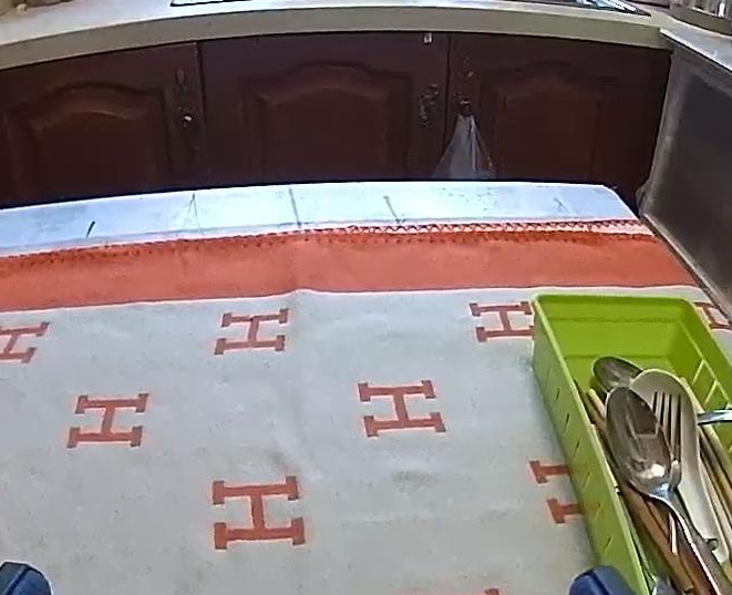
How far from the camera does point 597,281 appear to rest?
51.9 cm

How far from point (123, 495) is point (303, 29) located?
2.505 ft

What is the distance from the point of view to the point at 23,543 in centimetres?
30.0

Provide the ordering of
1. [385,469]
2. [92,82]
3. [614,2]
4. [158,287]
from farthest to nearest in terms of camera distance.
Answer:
[614,2] > [92,82] > [158,287] > [385,469]

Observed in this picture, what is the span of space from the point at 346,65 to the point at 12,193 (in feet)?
1.800

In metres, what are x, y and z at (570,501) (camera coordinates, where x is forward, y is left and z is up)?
(0.342, -0.111, -0.106)

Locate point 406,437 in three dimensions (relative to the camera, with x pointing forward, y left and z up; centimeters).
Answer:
(37.7, -2.3, -7.8)

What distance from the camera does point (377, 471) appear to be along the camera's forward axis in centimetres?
35.6

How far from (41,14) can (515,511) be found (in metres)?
1.080

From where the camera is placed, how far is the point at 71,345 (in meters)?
0.434

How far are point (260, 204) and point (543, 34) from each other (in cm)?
61.3

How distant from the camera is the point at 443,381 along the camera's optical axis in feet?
1.371

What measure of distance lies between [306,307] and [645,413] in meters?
0.237

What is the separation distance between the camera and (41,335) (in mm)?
440

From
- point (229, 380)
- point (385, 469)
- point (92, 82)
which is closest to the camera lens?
point (385, 469)

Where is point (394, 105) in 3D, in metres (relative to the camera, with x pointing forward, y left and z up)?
(1.011, -0.046, 0.292)

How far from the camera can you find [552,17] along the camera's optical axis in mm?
962

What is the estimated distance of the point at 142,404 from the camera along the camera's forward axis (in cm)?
38.9

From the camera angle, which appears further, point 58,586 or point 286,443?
point 286,443

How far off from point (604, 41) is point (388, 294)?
2.433 feet

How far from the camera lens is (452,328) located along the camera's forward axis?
18.16 inches

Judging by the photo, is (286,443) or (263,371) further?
(263,371)

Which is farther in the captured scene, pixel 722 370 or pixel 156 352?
pixel 156 352
